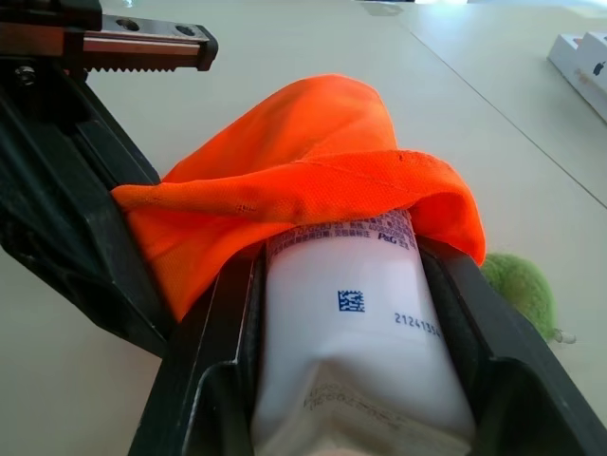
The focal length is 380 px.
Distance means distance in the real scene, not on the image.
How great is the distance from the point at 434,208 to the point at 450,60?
386 mm

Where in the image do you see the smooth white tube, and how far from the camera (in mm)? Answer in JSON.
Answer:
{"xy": [356, 332], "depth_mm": 58}

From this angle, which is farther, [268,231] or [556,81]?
[556,81]

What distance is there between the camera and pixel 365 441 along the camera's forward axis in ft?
0.187

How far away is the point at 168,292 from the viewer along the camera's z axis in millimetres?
80

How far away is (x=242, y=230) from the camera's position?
7.6 cm

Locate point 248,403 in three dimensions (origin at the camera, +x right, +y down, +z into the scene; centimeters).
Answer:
(-0.8, 2.8, 6.0)

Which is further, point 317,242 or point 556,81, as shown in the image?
point 556,81

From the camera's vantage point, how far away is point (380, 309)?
0.198 ft

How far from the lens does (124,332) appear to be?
3.12 inches

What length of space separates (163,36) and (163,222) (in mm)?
68

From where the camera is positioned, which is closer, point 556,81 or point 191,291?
point 191,291

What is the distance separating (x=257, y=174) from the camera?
75 millimetres

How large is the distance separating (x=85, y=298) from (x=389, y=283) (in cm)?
6.2

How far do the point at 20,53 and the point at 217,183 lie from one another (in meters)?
0.060

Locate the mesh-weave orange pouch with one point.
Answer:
(313,180)

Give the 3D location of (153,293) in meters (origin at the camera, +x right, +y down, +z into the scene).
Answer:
(-0.030, 0.014, 0.078)

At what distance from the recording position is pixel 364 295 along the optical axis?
0.201ft

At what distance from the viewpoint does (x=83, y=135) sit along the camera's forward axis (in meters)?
0.092
